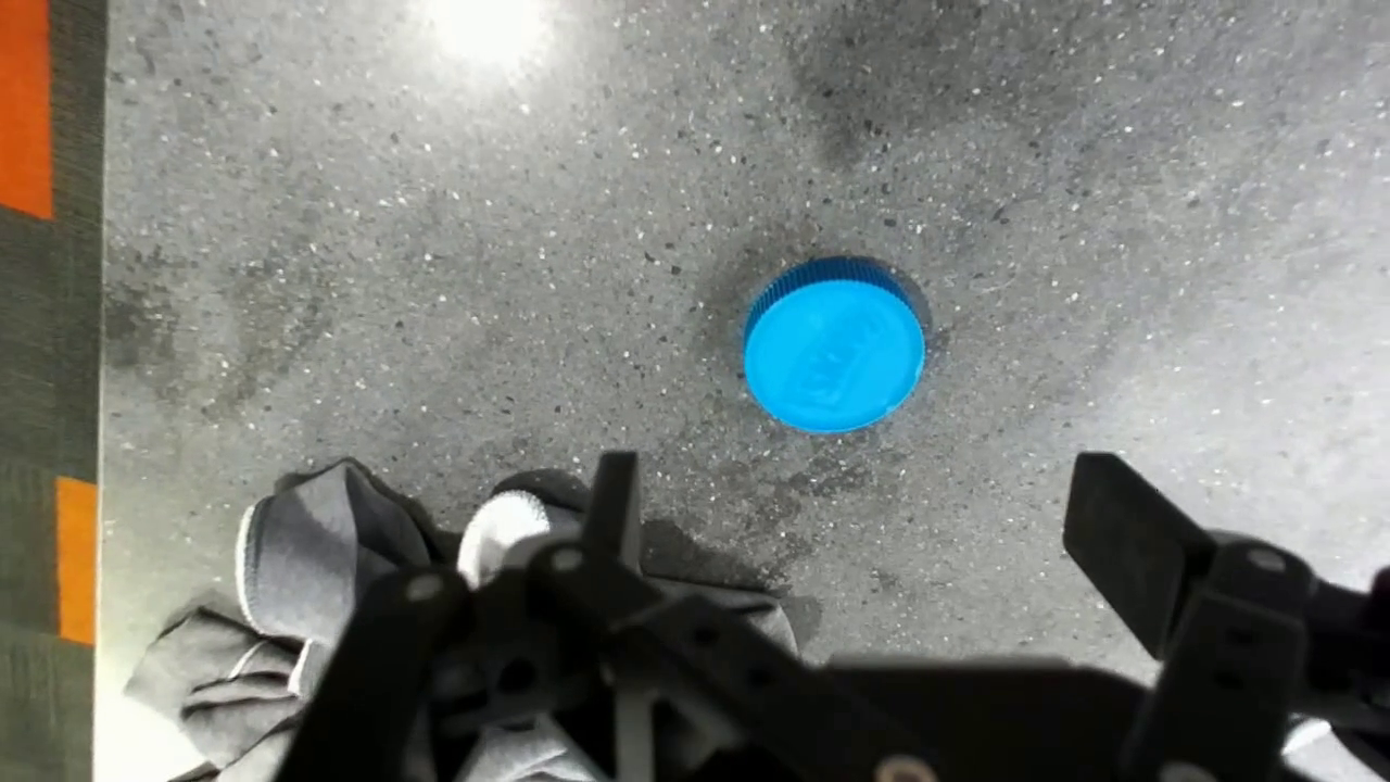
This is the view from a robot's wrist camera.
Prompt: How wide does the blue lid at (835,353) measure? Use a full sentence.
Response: From the image, the width of the blue lid at (835,353) is estimated at 72 millimeters.

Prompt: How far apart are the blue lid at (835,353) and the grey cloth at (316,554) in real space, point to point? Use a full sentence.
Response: The actual distance between the blue lid at (835,353) and the grey cloth at (316,554) is close to 240 millimeters.

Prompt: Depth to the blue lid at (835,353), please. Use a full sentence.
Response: From where the picture was taken, the blue lid at (835,353) is about 315 millimeters away.

